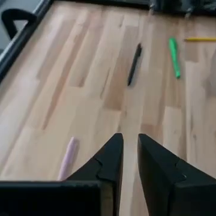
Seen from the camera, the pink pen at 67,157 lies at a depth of 34.8 cm.
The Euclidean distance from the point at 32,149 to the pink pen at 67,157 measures 6.8 cm.
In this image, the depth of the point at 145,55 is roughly 49.0 cm.
